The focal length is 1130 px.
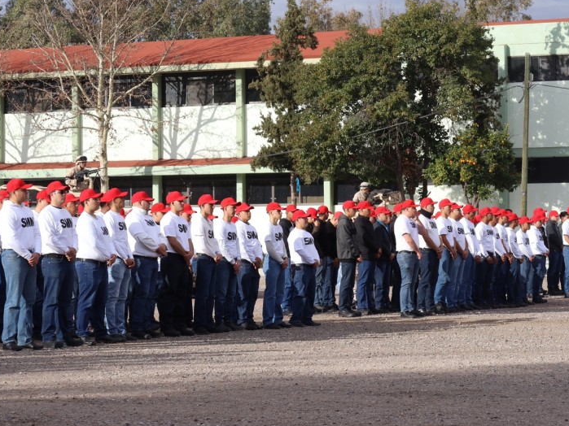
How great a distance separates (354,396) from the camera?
10.1m

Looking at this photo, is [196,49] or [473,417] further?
[196,49]

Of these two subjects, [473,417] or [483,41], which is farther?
[483,41]

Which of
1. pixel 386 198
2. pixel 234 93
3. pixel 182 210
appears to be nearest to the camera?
pixel 182 210

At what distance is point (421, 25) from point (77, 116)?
16.1 metres

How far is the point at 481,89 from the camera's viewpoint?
41107mm

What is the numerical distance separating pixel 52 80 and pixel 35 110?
164 centimetres

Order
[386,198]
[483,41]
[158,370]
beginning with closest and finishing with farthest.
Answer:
[158,370], [386,198], [483,41]

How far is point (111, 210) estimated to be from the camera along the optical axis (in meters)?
15.4

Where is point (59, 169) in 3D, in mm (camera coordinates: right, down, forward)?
(-9508, -1836, 47448)

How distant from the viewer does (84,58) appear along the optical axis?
46410 mm

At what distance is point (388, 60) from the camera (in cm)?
3895

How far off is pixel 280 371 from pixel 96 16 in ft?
125

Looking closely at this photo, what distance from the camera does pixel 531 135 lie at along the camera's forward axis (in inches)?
1802

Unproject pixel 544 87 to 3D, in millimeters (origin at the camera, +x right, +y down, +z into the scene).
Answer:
(10459, -5066, 45477)

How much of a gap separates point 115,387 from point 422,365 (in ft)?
12.0

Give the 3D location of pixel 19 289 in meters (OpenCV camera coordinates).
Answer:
(-3.24, 0.93, 13.76)

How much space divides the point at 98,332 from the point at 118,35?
32132 millimetres

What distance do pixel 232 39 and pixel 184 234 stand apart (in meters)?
34.5

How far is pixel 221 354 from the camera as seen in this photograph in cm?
1363

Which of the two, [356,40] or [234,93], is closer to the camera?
[356,40]

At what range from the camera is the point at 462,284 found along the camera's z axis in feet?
72.2

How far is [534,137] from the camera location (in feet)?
150
